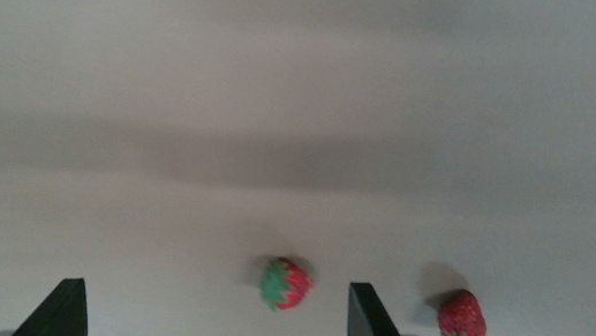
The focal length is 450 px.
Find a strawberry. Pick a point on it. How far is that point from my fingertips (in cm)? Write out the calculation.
Where the fingertips would meet: at (221, 290), depth ≈ 16.4 cm
Strawberry: at (461, 322), depth ≈ 30.4 cm
Forward = object depth - fingertip depth = 30.4 - 16.4 = 14.0 cm
Right of the fingertips ≈ 15.6 cm
Down from the fingertips ≈ 7.4 cm
Straight-line distance = √(forward² + right² + down²) = √(14.0² + 15.6² + 7.4²) = 22.2 cm
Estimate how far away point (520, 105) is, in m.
0.260
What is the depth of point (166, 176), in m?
0.281
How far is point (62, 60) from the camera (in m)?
0.249
